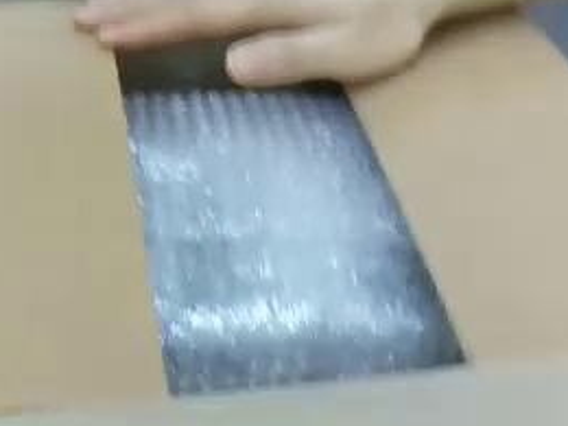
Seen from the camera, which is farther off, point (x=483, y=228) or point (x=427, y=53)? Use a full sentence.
Of the two, point (x=483, y=228) and point (x=427, y=53), the farther is point (x=427, y=53).
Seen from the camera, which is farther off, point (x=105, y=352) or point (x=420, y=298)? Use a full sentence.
Of the two, point (x=105, y=352) and point (x=420, y=298), the farther is point (x=420, y=298).
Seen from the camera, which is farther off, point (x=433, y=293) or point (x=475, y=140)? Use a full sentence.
Of the two, point (x=433, y=293) and point (x=475, y=140), the farther is point (x=475, y=140).
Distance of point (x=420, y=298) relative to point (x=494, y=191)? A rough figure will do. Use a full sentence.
The actual distance between point (x=494, y=191) and point (x=420, y=298) is close to 6 centimeters.
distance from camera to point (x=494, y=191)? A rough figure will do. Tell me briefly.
The scene depth at point (x=494, y=191) is 30 centimeters.
